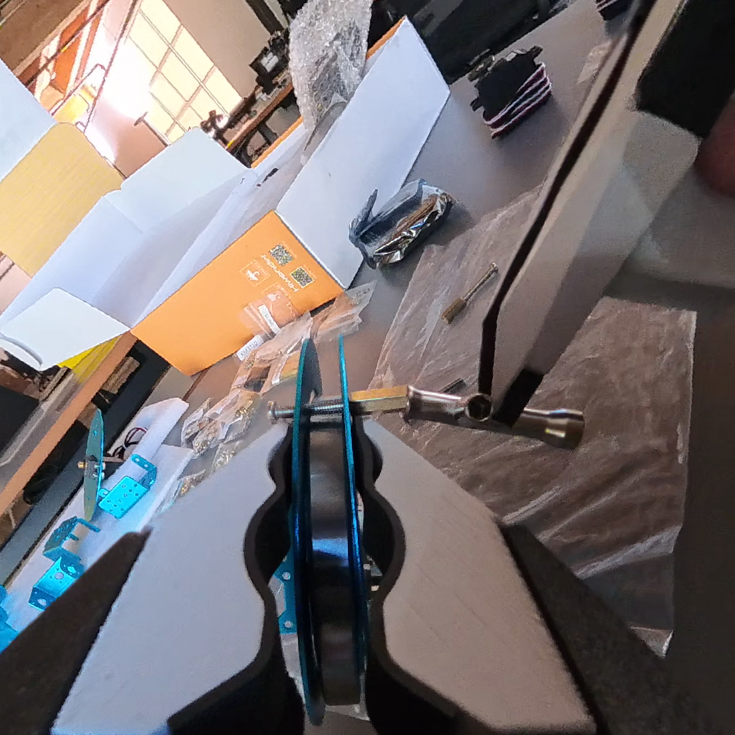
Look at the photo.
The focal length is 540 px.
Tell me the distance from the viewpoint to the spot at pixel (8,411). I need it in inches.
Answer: about 83.1 in
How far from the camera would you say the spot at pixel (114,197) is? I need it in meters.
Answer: about 0.957 m
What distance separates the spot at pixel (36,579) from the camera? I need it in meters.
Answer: about 0.529 m
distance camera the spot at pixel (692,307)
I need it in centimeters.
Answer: about 15.6 cm
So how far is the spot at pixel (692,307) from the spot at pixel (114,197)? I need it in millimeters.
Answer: about 989 mm
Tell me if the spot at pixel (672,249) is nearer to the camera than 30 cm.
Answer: yep
